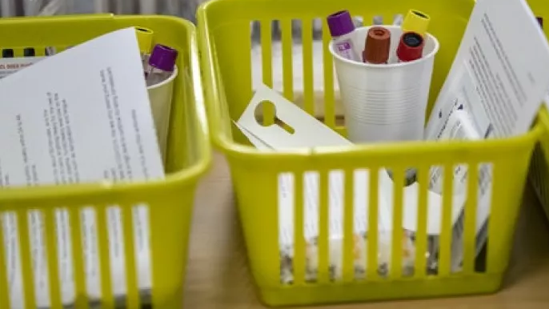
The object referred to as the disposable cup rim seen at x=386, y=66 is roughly 3 inches long.
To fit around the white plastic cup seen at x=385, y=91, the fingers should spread 3 inches.
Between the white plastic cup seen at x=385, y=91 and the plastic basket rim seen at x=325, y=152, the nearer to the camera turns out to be the plastic basket rim.
